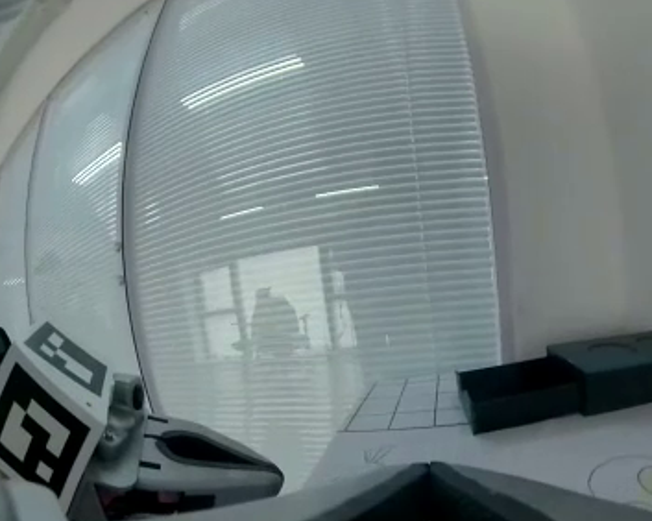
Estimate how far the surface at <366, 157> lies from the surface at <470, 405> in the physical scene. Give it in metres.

roughly 0.543 metres

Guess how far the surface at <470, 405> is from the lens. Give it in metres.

It's roughly 0.278 metres from the lens.

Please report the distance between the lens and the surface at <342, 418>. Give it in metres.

Approximately 0.605 metres.

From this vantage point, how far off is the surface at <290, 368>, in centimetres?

Roughly 66.0 centimetres from the viewpoint.

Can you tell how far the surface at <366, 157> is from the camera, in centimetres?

Roughly 62.9 centimetres.

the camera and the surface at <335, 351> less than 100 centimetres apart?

Yep

